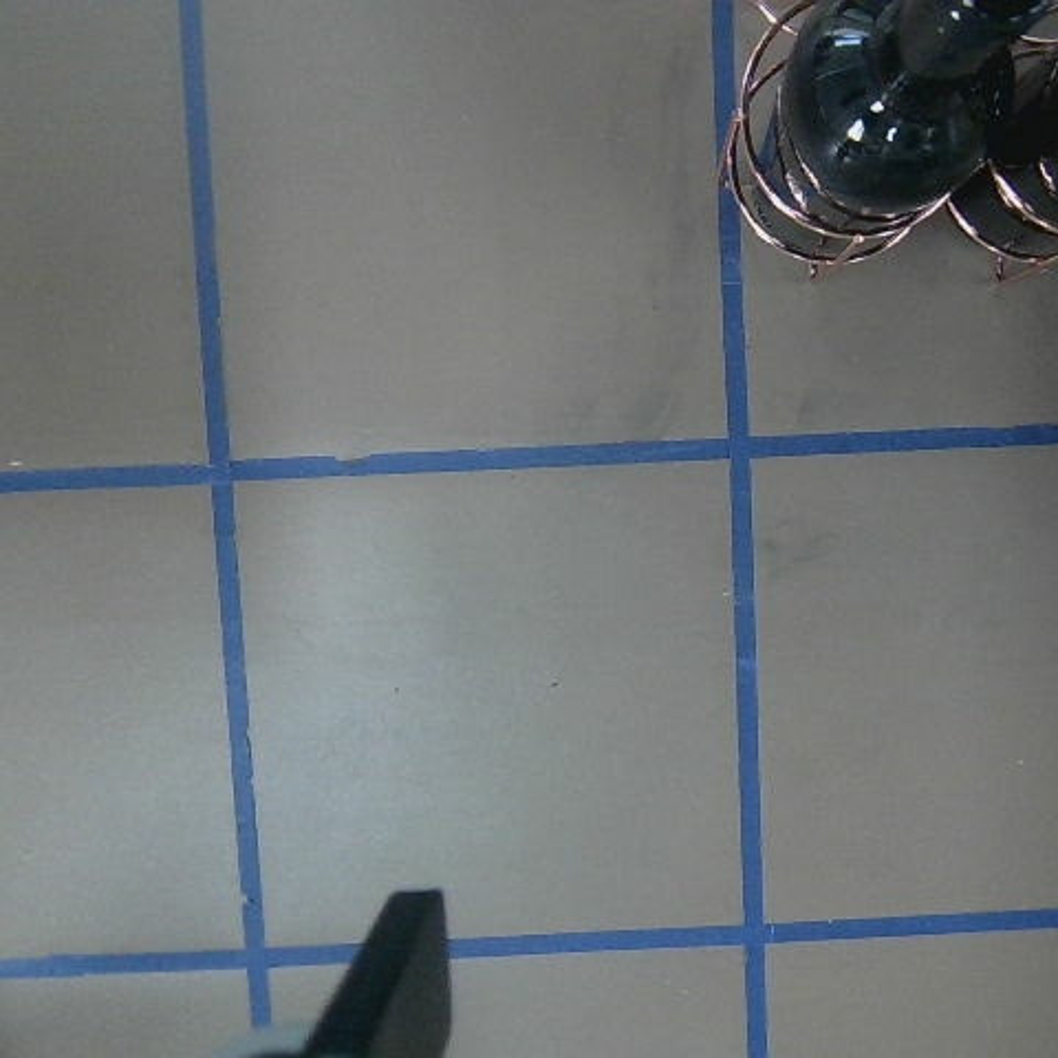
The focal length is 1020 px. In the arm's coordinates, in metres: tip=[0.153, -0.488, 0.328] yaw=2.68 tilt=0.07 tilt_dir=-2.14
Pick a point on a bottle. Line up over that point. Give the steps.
Bottle: at (898, 87)
Going straight down, the gripper lands at: (698, 631)
Error right in the picture: about 0.056 m
Error up in the picture: about 0.182 m
Picture right, in the arm's axes = (cos(yaw), sin(yaw)) = (cos(2.68), sin(2.68)) = (-0.895, 0.445)
Picture up, in the arm's axes = (-sin(yaw), cos(yaw)) = (-0.445, -0.895)
Move = error right * picture right + error up * picture up = 0.056 * (-0.895, 0.445) + 0.182 * (-0.445, -0.895) = (-0.131, -0.138) m
New position = tip + move = (0.153, -0.488) + (-0.131, -0.138) = (0.022, -0.626) m
Distance to move = sqrt((-0.131)^2 + (-0.138)^2) = 0.190 m
Lined up before moving (within 0.02 m)? 0.190 >= 0.02, so no
